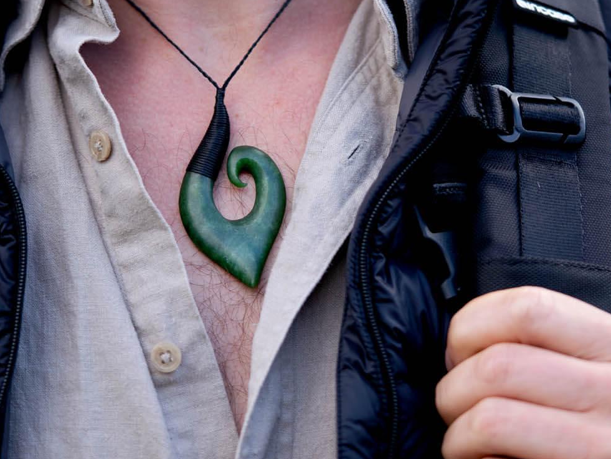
Input: The spot at column 577, row 424 — depth (cm)? Use a full sentence.
Output: The image puts the spot at column 577, row 424 at a depth of 47.7 centimetres.
Input: Guess how far the green jade pendant seen at column 205, row 216 is from the lens. In cm, please. Use a full sentence.
Output: The z-distance from the camera to the green jade pendant seen at column 205, row 216 is 55.5 centimetres.
Input: What's the range from the camera to the black backpack strap seen at column 549, row 138 (cm)? Use a full sentence.
Output: The camera sees the black backpack strap seen at column 549, row 138 at a depth of 52.4 centimetres.
Input: How far away from the viewer does the black plastic slider seen at column 525, row 116 sit (cm)? Use a full sentence.
Output: The black plastic slider seen at column 525, row 116 sits 52.3 centimetres from the camera.
Input: Find the depth of the spot at column 114, row 212. In cm, please. Use a full sentence.
Output: In this image, the depth of the spot at column 114, row 212 is roughly 54.3 centimetres.
